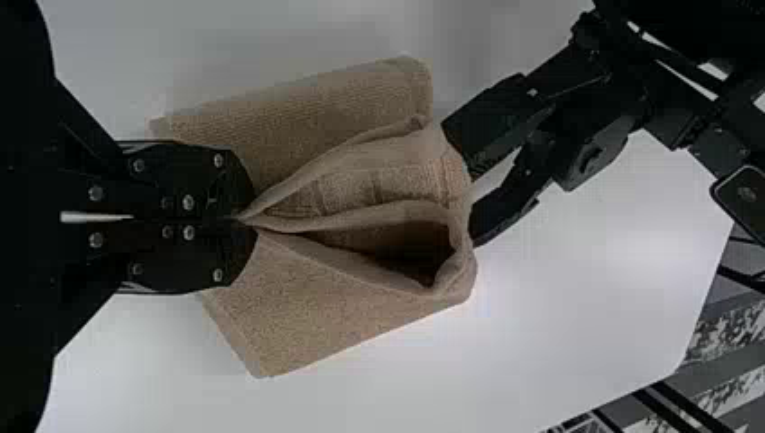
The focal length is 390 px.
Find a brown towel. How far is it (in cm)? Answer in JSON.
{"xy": [341, 293], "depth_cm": 28.4}
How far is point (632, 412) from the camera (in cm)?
249.2
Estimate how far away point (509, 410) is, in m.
0.492
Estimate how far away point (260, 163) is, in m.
0.256
